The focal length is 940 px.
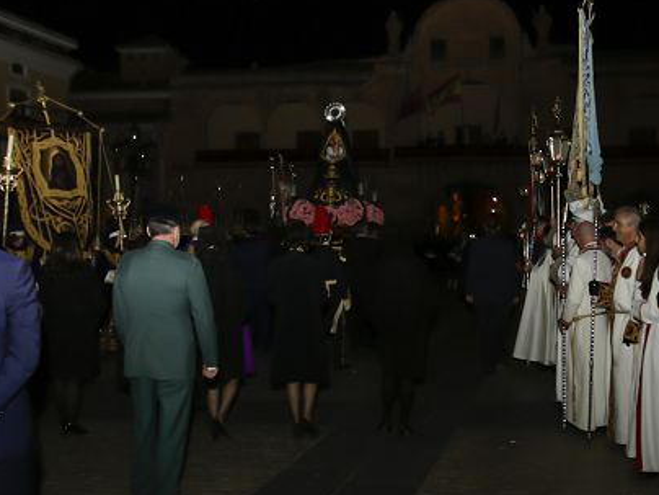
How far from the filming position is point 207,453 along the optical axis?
820 cm

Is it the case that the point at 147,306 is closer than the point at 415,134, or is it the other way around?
the point at 147,306

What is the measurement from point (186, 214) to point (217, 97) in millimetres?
36168

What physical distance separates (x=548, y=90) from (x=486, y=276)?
98.1ft

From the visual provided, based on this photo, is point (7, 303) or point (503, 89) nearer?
point (7, 303)

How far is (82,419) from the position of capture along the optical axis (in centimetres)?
996

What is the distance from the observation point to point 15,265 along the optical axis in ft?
13.2

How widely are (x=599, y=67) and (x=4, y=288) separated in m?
41.3

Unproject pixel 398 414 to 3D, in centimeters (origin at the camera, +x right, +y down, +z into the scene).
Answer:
(69, 164, 919)

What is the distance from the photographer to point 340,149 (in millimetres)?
14880

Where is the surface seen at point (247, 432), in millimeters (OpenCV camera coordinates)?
(-783, 1787, 9121)

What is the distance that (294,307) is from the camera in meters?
8.86

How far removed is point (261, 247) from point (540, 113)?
29880mm

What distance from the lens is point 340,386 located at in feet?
39.0

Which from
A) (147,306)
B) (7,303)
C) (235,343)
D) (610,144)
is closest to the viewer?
(7,303)

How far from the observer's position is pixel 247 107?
44.3 metres

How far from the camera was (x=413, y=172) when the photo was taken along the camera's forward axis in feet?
129

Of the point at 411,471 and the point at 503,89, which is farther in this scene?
the point at 503,89

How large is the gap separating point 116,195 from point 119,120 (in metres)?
31.9

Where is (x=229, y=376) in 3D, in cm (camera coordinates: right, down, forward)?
(-97, 127, 929)

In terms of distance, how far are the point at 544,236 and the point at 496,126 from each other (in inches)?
1057

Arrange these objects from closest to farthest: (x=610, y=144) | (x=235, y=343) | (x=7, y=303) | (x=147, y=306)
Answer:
(x=7, y=303), (x=147, y=306), (x=235, y=343), (x=610, y=144)

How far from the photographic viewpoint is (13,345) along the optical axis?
13.0 feet
